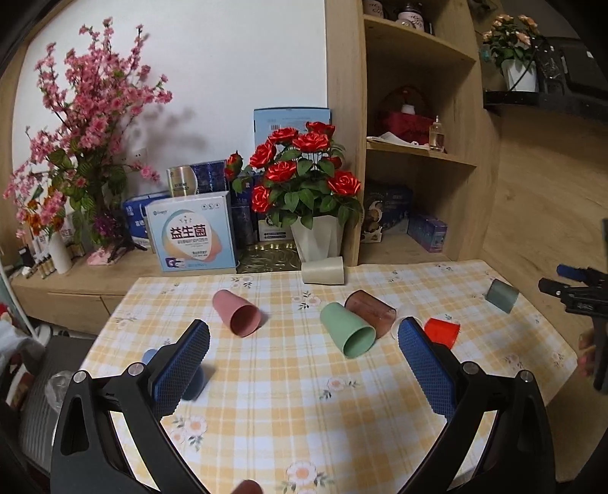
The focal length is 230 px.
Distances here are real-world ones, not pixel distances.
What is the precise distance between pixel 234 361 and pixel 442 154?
2.337 feet

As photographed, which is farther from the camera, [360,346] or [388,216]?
[388,216]

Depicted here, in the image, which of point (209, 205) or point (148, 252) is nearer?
point (209, 205)

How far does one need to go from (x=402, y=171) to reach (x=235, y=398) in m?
0.96

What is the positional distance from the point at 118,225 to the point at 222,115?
0.62m

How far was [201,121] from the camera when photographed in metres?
0.73

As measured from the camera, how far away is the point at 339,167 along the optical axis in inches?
25.01

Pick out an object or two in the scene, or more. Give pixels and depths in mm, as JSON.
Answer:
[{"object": "table", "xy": [289, 399], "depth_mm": 309}]

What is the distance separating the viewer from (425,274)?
623 millimetres

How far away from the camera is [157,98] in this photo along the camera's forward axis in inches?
20.49

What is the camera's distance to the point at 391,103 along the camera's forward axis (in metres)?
0.69

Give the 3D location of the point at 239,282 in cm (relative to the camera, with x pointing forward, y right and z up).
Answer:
(60.2, -16.7, -7.9)

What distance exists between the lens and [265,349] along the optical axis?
403 millimetres

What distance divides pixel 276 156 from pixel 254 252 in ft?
1.27

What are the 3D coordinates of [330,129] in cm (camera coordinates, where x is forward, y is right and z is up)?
(52.7, 7.0, 30.7)

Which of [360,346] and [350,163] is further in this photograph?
[350,163]

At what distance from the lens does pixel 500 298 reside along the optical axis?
0.44 m

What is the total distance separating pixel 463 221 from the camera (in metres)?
0.66
